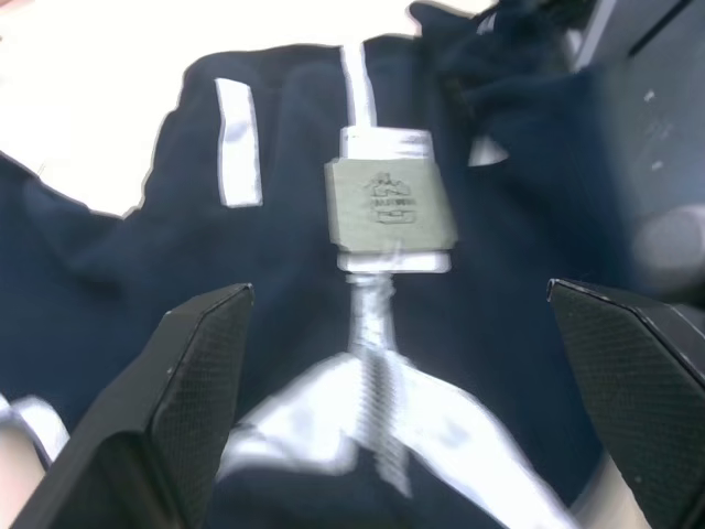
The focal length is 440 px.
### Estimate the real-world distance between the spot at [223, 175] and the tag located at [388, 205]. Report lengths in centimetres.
10.1

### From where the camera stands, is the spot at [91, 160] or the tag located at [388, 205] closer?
tag located at [388, 205]

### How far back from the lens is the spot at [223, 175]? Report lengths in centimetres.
25.8

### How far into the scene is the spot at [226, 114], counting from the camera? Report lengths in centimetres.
28.5

